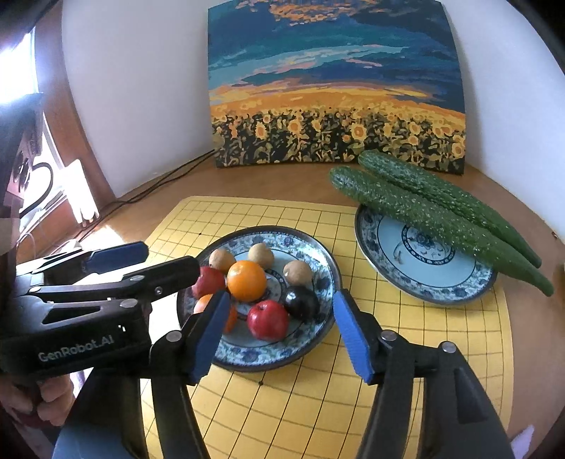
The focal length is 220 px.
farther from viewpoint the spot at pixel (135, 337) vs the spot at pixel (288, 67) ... The spot at pixel (288, 67).
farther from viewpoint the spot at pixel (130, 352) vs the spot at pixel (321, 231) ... The spot at pixel (321, 231).
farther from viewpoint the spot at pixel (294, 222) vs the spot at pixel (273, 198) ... The spot at pixel (273, 198).
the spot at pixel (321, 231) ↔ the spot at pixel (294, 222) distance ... 36 mm.
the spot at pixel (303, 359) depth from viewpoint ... 144 mm.
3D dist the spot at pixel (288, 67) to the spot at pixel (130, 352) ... 418 mm.
